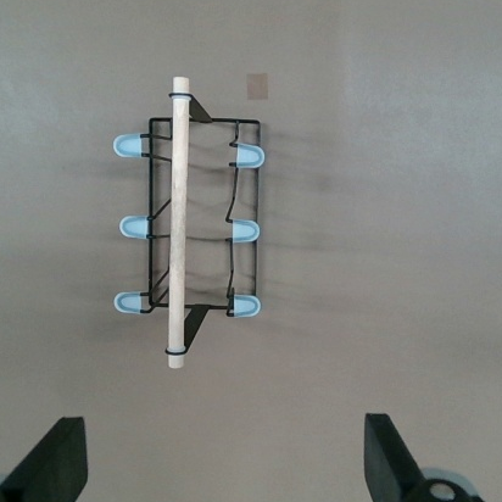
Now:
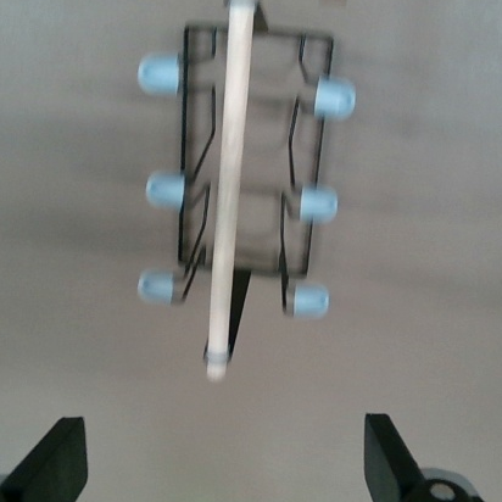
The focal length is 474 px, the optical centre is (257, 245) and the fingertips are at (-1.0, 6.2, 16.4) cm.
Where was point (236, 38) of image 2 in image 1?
[178, 117]
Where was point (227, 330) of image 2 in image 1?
[182, 328]
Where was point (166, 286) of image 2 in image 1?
[136, 300]
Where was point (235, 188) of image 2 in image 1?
[182, 217]
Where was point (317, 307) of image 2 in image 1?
[253, 311]
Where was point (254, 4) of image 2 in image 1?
[189, 95]
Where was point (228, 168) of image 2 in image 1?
[176, 204]
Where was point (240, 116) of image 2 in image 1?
[183, 167]
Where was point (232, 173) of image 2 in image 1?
[179, 207]
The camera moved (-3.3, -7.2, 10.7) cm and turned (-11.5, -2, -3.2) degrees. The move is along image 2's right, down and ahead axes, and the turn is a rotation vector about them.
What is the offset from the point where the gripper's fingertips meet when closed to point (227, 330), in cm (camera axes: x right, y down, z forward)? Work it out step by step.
Match in image 1: (182, 328)
Lens distortion: small
Without the rotation = (182, 328) rotated by (11.5, 2, 3.2) degrees = (198, 228)
Parallax in y = 228 − 330 = -102 px
Pixels from centre = 228 − 245 = -17 px
Depth = (focal length × move down − pixels from centre × move ahead) / parallax = (474 × (-7.2) − (-17) × 10.7) / (-102) = (-3412.8 − (-181.9)) / (-102) = -3230.9 / (-102) = 31.7 cm
Right of the camera = (x − centre x) × depth / focal length = (227 − 257) × 31.7 / 474 = -2.0 cm
Down from the camera = (y − centre y) × depth / focal length = (330 − 245) × 31.7 / 474 = 5.7 cm
From the fingertips = (right, down, depth) − fingertips = (-2.0, 5.7, 31.7) − (-1.0, 6.2, 16.4) = (-1.0, -0.5, 15.3) cm
Would closing now pinch that exact spot? no
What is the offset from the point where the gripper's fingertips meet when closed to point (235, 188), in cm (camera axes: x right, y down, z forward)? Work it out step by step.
Match in image 1: (182, 217)
Lens distortion: small
Without the rotation = (182, 217) rotated by (11.5, 2, 3.2) degrees = (201, 116)
Parallax in y = 116 − 188 = -72 px
Pixels from centre = 116 − 245 = -129 px
Depth = (focal length × move down − pixels from centre × move ahead) / parallax = (474 × (-7.2) − (-129) × 10.7) / (-72) = (-3412.8 − (-1380.3)) / (-72) = -2032.5 / (-72) = 28.2 cm
Right of the camera = (x − centre x) × depth / focal length = (235 − 257) × 28.2 / 474 = -1.3 cm
Down from the camera = (y − centre y) × depth / focal length = (188 − 245) × 28.2 / 474 = -3.4 cm
From the fingertips = (right, down, depth) − fingertips = (-1.3, -3.4, 28.2) − (-1.0, 6.2, 16.4) = (-0.3, -9.6, 11.8) cm
Would closing now pinch that exact spot? no
